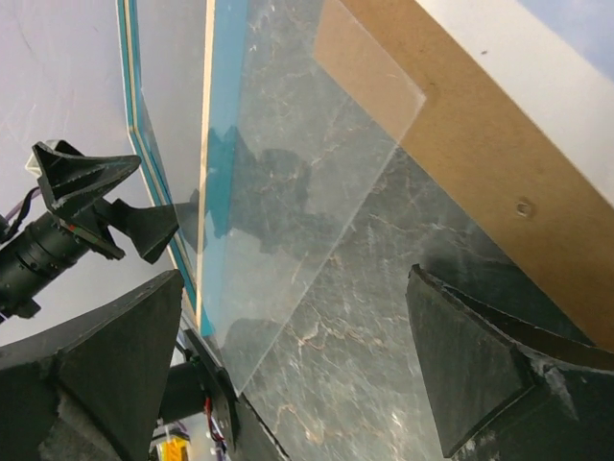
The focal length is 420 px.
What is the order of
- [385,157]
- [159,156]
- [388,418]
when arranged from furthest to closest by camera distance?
[159,156]
[388,418]
[385,157]

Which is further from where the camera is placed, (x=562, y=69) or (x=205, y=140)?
(x=205, y=140)

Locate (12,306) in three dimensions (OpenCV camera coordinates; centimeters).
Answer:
(-29.4, 7.6, 40.5)

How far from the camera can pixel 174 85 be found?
43.1 cm

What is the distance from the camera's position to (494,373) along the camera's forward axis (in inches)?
3.29

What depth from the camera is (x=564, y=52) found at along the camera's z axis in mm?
92

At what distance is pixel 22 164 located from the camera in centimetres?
63.2

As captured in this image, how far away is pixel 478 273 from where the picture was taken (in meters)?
0.128

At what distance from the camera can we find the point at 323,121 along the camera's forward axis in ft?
0.622

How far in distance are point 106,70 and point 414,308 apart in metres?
0.701

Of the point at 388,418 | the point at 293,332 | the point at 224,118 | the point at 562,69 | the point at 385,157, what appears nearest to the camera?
the point at 562,69

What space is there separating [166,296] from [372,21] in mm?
115

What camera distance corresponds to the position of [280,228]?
25.2 cm

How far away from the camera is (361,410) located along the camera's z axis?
8.00 inches

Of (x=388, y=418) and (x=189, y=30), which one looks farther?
(x=189, y=30)

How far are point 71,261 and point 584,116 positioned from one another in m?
0.445

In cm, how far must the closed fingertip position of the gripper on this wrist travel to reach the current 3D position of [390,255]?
4.1

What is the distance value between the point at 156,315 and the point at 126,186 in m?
0.651

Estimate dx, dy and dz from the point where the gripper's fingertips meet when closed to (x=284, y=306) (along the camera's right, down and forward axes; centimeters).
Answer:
(-1.0, 3.2, 11.8)

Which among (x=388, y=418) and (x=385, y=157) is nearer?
(x=385, y=157)

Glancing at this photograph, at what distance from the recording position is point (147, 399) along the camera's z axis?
11.2 cm

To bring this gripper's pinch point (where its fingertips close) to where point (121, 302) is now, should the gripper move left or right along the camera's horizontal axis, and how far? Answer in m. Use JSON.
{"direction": "left", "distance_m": 0.045}

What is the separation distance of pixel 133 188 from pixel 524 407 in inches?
28.67

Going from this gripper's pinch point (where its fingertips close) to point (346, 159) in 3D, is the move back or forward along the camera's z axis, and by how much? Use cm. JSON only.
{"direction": "forward", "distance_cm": 2.9}

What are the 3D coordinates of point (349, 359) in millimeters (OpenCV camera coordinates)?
(21, 64, 205)

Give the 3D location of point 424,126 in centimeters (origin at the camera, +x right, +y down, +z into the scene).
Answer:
(3.7, -3.3, 13.2)

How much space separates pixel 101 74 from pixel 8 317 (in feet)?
1.402
